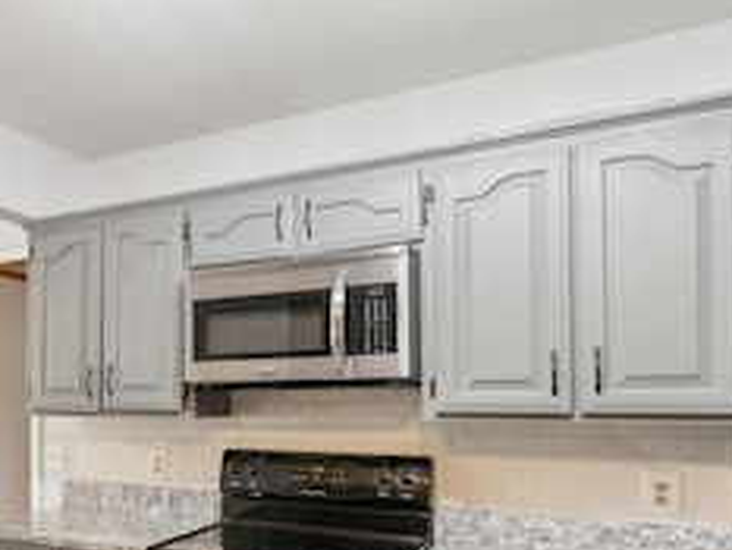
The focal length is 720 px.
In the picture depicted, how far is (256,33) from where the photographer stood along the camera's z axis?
225 centimetres

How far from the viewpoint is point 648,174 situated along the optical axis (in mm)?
2291

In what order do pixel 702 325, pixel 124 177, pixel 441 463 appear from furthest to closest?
pixel 124 177, pixel 441 463, pixel 702 325

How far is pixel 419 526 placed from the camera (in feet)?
8.14

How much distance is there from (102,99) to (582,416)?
1846 millimetres

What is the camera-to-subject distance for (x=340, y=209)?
250 centimetres

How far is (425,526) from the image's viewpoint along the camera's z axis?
8.14ft

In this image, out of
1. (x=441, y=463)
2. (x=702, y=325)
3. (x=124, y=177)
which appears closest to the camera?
(x=702, y=325)

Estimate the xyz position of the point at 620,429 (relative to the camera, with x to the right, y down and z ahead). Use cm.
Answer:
(72, 51, 250)

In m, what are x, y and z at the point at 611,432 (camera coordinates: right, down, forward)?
(0.70, 0.52, 2.49)

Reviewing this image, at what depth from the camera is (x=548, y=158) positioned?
2.36m

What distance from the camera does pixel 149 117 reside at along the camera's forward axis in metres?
2.74

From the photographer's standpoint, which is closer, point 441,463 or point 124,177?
point 441,463

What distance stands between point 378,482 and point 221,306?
825 mm

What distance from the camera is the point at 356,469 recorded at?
2572 millimetres

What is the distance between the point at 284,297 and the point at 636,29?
1.23 meters

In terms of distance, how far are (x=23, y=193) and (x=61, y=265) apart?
32 cm

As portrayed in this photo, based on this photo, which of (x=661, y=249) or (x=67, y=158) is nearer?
(x=661, y=249)

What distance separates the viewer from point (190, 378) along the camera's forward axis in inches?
98.5

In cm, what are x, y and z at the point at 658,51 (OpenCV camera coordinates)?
(76, -60, 261)

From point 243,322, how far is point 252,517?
75cm

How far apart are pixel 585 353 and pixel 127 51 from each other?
159cm

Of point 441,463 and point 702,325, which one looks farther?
point 441,463
